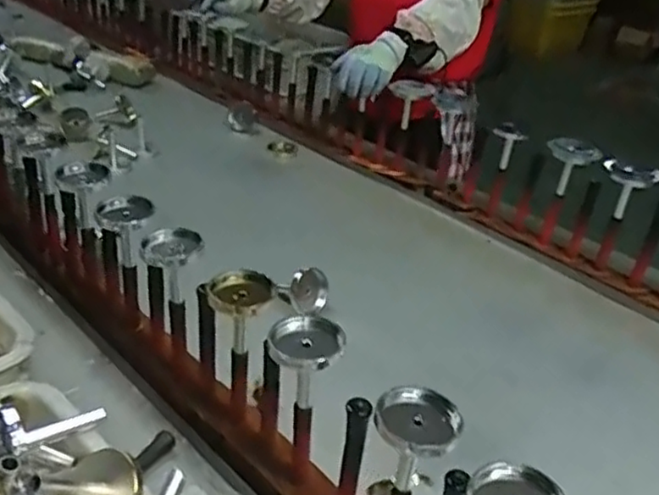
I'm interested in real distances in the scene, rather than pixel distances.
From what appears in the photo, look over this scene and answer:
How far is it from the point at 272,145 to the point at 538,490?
1.12m

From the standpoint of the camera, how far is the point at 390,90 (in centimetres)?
126.4

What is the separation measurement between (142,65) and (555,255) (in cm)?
127.3

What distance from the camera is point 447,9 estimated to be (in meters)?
1.38

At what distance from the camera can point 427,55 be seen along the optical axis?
53.80 inches

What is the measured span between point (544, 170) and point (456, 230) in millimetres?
183

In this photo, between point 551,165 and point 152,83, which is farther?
point 152,83

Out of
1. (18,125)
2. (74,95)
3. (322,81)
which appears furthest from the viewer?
(74,95)

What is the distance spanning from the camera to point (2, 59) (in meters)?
2.07

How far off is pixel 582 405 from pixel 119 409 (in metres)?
0.55

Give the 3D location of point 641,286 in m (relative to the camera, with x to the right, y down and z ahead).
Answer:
(0.466, 0.059, 1.015)

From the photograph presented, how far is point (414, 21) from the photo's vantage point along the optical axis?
4.522 ft

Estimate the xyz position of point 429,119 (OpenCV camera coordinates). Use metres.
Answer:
(0.188, -0.239, 1.273)

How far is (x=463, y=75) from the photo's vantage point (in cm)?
167.2

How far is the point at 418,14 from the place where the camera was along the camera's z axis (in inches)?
54.58

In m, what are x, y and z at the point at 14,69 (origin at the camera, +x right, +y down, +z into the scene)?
(-0.965, -0.544, 2.084)

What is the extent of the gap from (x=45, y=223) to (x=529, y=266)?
30.33 inches

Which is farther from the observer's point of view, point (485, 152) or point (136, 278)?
point (485, 152)

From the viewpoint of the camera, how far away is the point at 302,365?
55.8cm

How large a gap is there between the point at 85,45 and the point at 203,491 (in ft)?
5.27

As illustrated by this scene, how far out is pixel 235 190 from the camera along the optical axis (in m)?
1.42

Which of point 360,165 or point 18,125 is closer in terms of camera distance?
point 18,125

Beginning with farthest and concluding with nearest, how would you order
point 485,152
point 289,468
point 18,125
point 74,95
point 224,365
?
point 74,95 > point 485,152 > point 18,125 > point 224,365 > point 289,468
